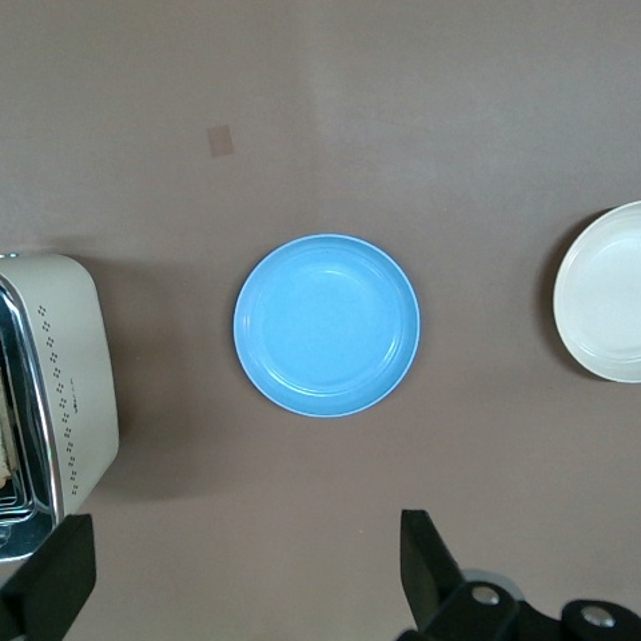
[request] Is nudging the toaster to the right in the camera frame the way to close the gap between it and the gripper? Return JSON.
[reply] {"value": "yes"}
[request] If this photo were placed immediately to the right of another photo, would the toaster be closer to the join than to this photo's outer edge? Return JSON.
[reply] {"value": "yes"}
